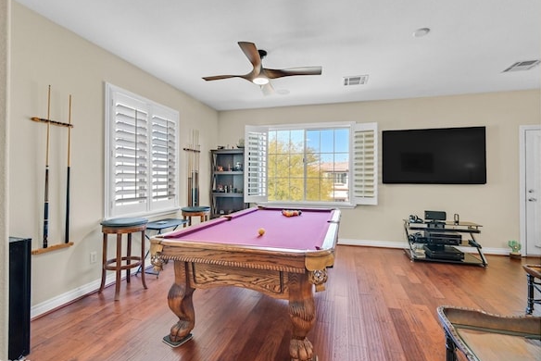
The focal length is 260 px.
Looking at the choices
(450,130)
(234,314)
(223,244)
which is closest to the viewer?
(223,244)

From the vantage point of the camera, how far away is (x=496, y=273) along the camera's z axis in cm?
345

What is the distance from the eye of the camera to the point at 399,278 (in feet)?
10.8

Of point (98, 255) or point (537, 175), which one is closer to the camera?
point (98, 255)

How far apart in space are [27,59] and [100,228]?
175 cm

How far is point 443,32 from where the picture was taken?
8.42 ft

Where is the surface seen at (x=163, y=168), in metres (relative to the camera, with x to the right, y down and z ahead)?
(-1.59, -0.17, 3.91)

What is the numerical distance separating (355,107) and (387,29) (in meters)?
2.45

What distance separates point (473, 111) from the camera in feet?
14.3

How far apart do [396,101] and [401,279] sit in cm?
311

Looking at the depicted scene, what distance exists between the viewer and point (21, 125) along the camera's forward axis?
226cm

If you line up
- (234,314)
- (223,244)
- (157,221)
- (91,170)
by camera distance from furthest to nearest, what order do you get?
(157,221) > (91,170) > (234,314) > (223,244)

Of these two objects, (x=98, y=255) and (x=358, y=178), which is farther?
(x=358, y=178)

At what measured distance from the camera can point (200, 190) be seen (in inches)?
197

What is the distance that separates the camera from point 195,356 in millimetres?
1827

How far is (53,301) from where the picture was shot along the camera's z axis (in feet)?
8.19

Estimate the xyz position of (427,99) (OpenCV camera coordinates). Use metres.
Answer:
(2.77, -1.43, 4.54)

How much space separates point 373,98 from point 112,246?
4.66m

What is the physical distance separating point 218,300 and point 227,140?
3.66 m

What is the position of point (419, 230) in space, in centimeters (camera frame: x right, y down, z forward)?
(257, 87, 447)

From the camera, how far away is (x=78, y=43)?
8.94ft

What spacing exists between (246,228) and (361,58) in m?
2.45
